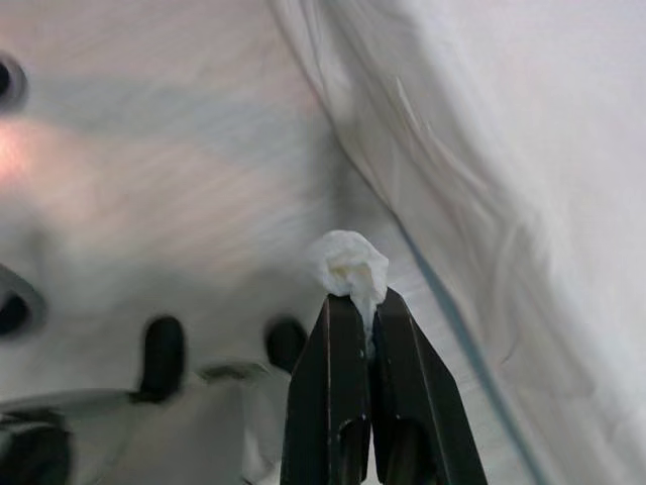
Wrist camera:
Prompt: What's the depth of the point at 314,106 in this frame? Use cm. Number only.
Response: 69.6

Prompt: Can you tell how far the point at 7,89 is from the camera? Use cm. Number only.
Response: 75.0

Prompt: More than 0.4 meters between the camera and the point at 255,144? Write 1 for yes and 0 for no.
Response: 1

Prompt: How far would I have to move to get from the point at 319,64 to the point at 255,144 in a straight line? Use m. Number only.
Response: 0.205

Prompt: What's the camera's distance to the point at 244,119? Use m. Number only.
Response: 0.709

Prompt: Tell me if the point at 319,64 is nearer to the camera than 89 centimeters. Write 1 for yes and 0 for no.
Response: 1

